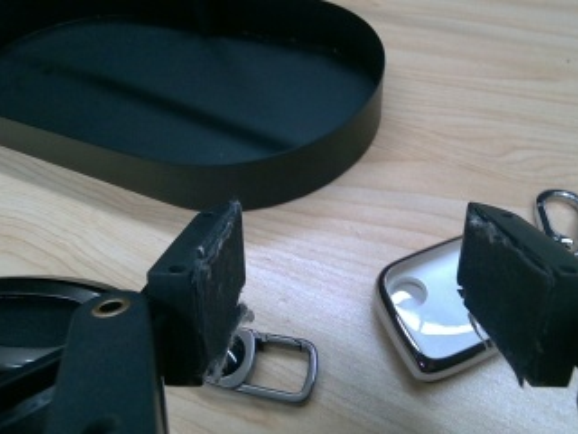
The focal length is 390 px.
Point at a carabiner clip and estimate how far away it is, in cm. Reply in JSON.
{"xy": [250, 339], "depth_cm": 13.9}
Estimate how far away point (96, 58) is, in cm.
27.3
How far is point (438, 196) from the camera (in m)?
0.18
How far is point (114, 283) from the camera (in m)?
0.16
